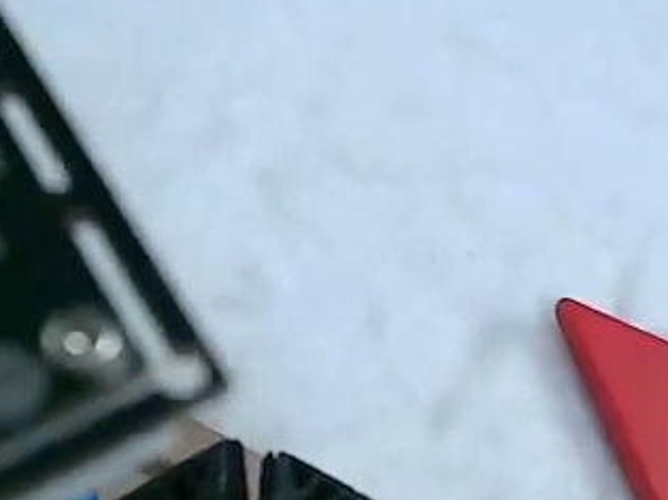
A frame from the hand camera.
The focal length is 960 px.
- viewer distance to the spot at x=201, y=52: 243 millimetres.
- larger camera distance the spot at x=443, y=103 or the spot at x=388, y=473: The spot at x=443, y=103.
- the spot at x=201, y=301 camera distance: 211 millimetres.
